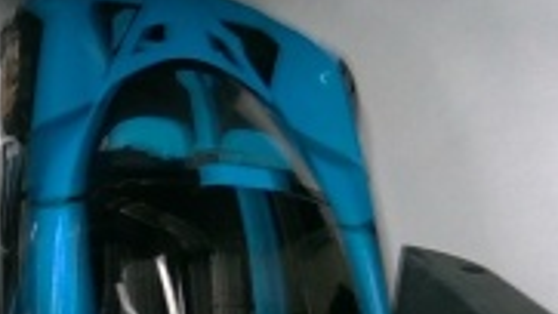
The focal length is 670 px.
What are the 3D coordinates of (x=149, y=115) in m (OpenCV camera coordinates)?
(-0.019, -0.006, 0.096)

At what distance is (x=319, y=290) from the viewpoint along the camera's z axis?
0.092 metres

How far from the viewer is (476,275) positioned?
0.088 metres

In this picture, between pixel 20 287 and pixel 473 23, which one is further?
pixel 473 23

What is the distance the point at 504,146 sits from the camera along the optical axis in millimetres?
157

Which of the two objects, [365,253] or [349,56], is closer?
[365,253]

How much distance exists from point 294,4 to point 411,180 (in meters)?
0.056

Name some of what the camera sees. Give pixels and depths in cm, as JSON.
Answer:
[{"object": "car", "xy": [189, 149], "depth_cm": 9.5}]

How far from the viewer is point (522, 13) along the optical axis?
0.175 meters

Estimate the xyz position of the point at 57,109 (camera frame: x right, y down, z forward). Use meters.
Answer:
(-0.032, -0.007, 0.094)

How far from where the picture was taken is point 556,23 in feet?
0.568

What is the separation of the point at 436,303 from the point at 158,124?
0.044 metres

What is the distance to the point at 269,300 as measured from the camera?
87mm

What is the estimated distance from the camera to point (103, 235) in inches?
3.39

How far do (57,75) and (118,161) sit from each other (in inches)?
0.68

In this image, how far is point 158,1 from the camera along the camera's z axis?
0.358ft
